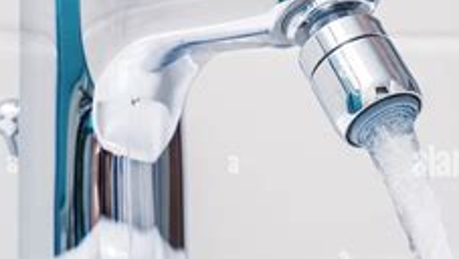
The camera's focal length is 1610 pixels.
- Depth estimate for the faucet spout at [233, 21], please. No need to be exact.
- 46 cm.
